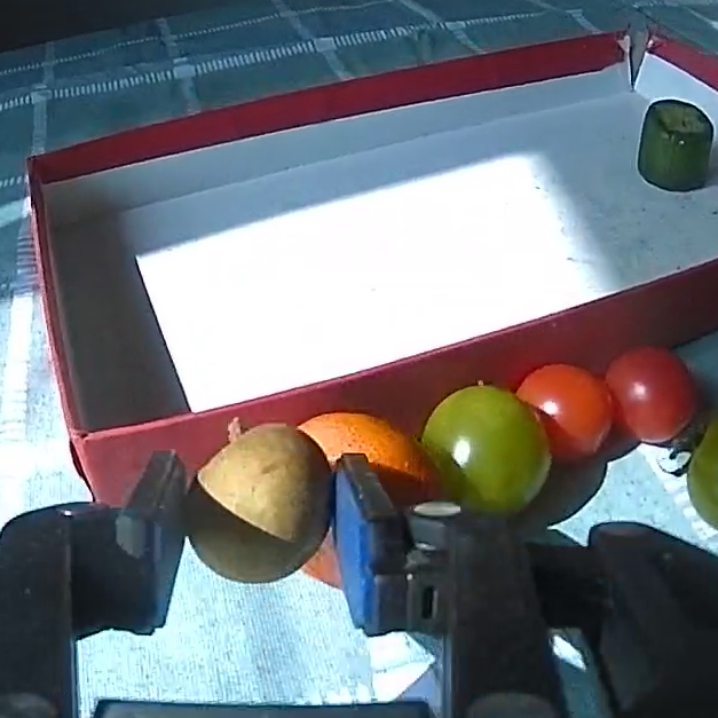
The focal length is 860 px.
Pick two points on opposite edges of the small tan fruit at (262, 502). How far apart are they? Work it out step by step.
True size ≈ 2.8 cm
Edge pixels: (220, 574), (304, 433)
Size in the image = √((304 − 220)² + (574 − 433)²) = 164 px
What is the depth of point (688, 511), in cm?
19.6
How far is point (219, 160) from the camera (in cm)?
37.6
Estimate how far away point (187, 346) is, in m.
0.285
